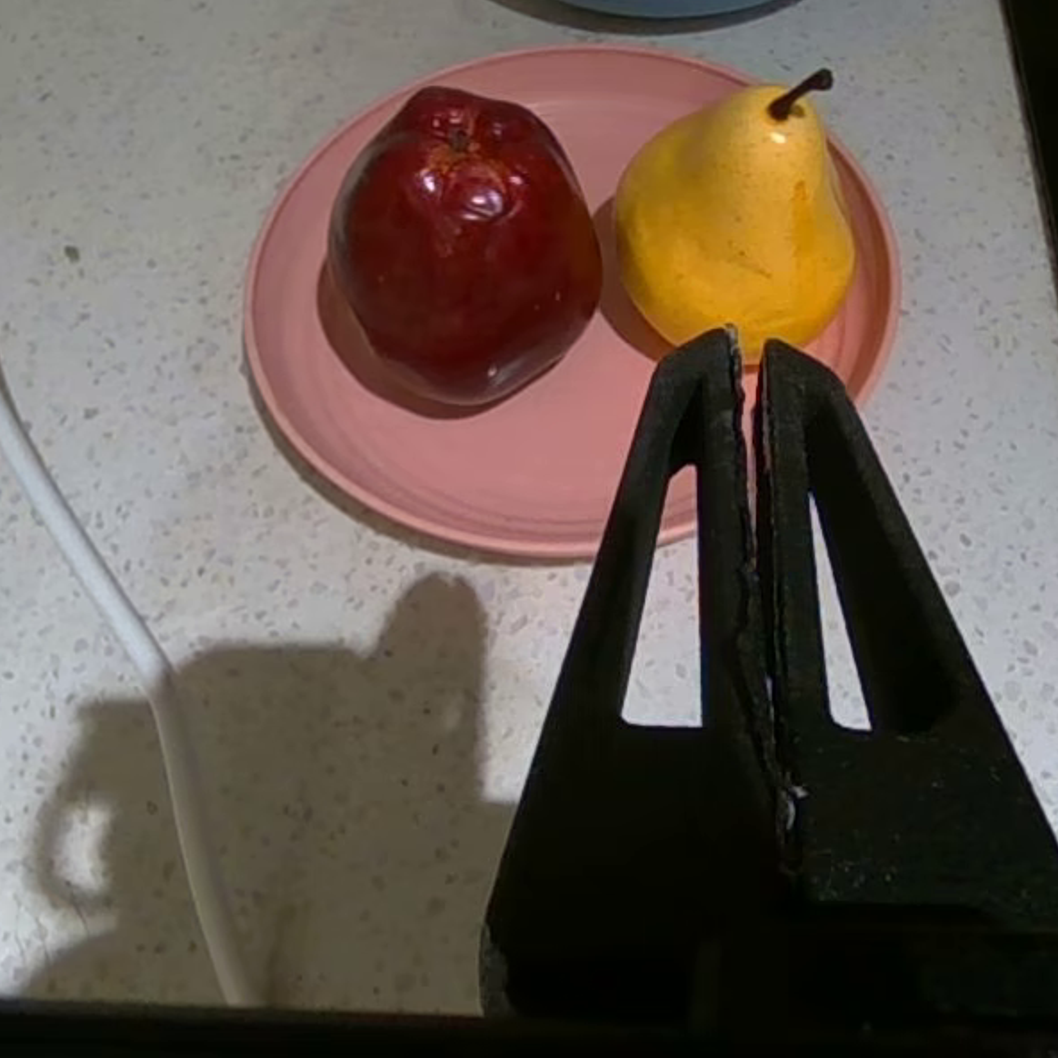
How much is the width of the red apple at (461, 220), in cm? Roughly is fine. Approximately 6 centimetres
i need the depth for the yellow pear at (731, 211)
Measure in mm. Approximately 279 millimetres
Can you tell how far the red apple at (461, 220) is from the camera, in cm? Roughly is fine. Approximately 26 centimetres
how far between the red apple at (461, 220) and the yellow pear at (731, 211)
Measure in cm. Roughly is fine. Approximately 7 centimetres
